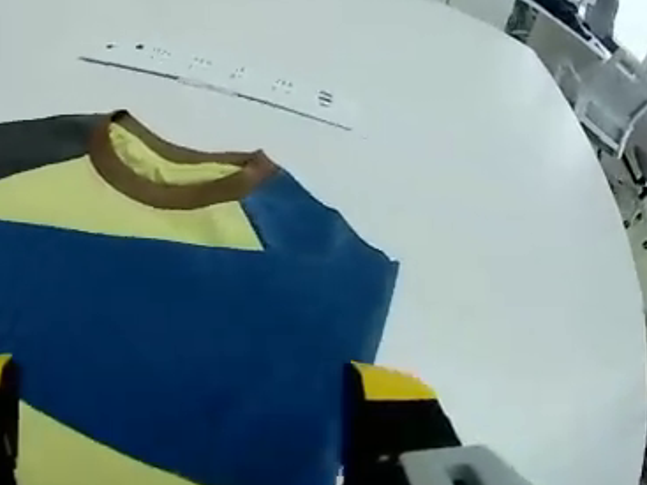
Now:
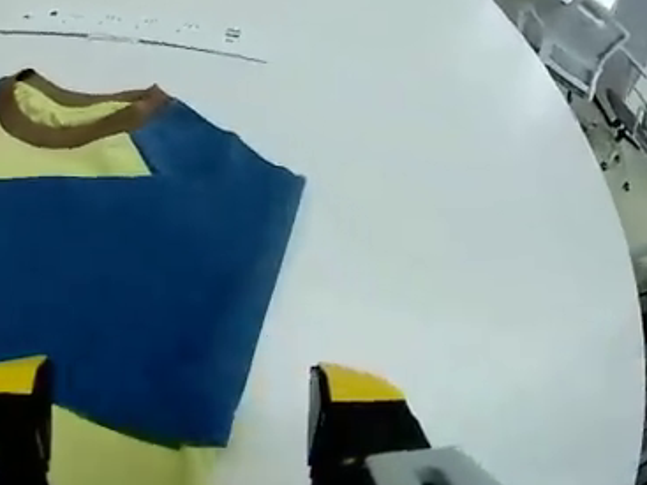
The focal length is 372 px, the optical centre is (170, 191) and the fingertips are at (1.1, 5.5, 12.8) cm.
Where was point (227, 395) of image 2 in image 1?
[329, 462]
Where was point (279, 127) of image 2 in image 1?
[363, 195]
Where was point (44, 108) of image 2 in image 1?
[146, 159]
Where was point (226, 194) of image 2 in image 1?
[332, 277]
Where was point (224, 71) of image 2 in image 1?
[315, 136]
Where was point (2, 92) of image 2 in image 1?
[96, 132]
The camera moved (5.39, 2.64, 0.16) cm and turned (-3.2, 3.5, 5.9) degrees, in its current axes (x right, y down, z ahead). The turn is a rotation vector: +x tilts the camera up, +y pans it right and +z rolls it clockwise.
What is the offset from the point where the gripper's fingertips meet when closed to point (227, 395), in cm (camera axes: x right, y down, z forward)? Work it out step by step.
In image 1: (329, 462)
Lens distortion: too large to triangulate
Depth by eye ≈ 13.7 cm
Right of the camera ≈ 2.4 cm
Down from the camera ≈ 8.5 cm
Offset = (right, down, depth) − fingertips = (2.4, 8.5, 13.7) − (1.1, 5.5, 12.8) = (1.3, 3.0, 0.9) cm
If I closed now, would that point be between the fingertips? no
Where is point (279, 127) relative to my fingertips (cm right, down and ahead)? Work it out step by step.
In image 1: (363, 195)
Lens distortion: too large to triangulate
Depth by eye ≈ 24.2 cm
Right of the camera ≈ 7.4 cm
Down from the camera ≈ -4.3 cm
Offset = (right, down, depth) − fingertips = (7.4, -4.3, 24.2) − (1.1, 5.5, 12.8) = (6.3, -9.8, 11.4) cm
If I closed now, would that point be between the fingertips? no
